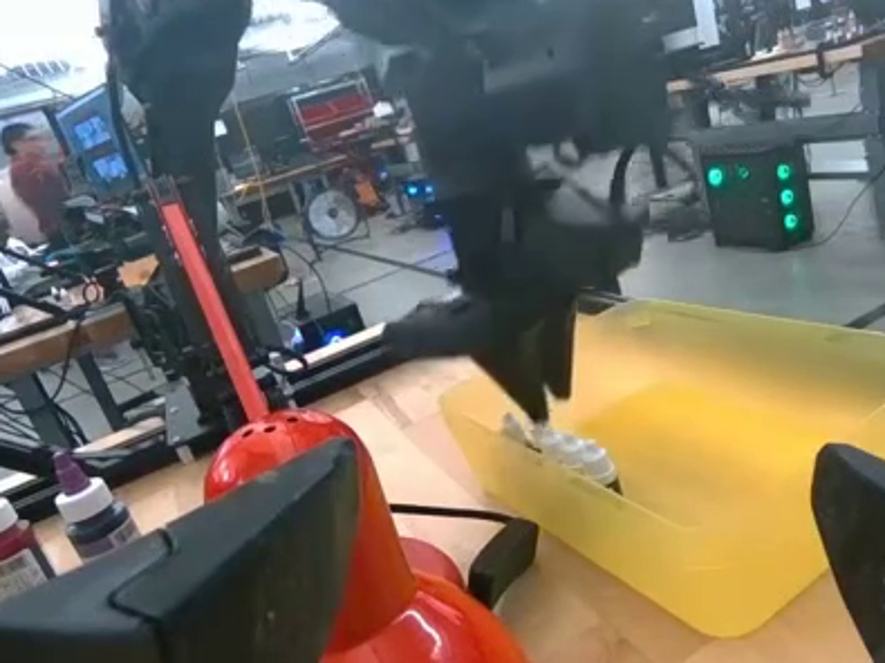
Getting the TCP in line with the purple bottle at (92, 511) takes 266 mm to the left and 173 mm down.
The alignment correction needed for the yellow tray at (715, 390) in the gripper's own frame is 123 mm to the right and 137 mm down.
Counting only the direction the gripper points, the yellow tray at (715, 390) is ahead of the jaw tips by 376 mm.
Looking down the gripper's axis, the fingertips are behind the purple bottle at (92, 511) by 274 mm.
